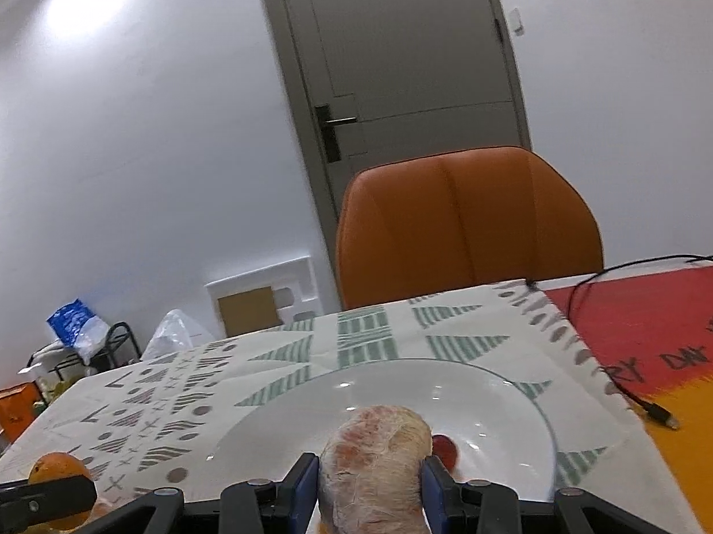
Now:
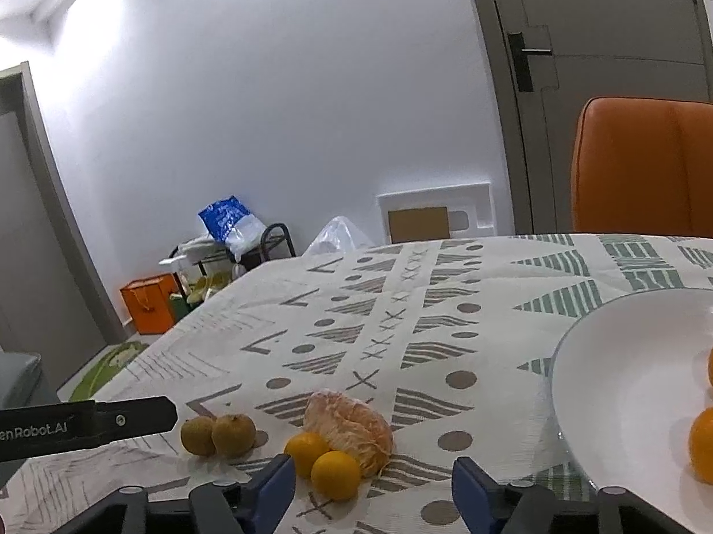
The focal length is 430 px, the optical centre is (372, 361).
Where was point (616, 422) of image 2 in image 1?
hidden
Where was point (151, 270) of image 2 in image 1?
[13, 379]
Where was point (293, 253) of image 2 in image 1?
[137, 351]
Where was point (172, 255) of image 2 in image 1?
[29, 364]
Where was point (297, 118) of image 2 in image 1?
[128, 216]
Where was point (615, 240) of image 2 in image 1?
[353, 315]
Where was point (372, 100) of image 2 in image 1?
[193, 191]
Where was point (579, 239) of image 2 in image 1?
[320, 322]
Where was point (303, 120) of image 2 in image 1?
[133, 217]
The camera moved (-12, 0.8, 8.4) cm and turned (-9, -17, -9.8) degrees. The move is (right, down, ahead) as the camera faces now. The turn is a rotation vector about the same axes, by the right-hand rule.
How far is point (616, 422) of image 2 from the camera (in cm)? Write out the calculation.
Match in image 1: hidden, so can't triangulate
Depth ≈ 19.4 cm
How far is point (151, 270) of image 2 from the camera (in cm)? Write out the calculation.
Match in image 1: (13, 379)
Lens distortion: too large to triangulate
Depth ≈ 231.7 cm
